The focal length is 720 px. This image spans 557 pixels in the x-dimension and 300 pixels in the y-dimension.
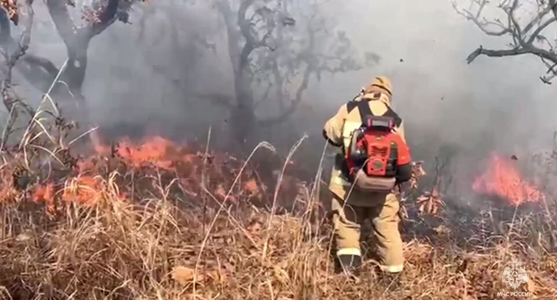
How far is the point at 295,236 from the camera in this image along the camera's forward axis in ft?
13.4

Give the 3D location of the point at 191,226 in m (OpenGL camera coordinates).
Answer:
(-0.52, -0.45, -4.25)

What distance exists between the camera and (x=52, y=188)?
433cm

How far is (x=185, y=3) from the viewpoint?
4.45m

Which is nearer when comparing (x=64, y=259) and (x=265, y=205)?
(x=64, y=259)

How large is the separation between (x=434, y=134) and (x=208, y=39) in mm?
1529

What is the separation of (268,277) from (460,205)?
1.51 m

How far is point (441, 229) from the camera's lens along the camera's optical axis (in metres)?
4.50

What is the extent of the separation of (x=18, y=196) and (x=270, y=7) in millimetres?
1894

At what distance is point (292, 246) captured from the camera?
3.95 meters

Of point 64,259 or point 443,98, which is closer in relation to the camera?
point 64,259

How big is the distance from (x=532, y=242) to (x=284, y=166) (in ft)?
5.21

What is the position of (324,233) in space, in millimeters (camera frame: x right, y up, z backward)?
(273, -497, -4273)

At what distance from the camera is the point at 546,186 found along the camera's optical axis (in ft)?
14.7

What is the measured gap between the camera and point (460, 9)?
440cm

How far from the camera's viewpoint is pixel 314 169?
14.6 feet

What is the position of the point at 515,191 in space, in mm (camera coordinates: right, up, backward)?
(1491, -264, -4500)

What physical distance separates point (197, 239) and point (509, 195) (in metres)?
1.97

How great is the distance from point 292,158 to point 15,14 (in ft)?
6.39

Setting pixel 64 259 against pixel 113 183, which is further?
pixel 113 183

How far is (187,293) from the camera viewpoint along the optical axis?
360 cm
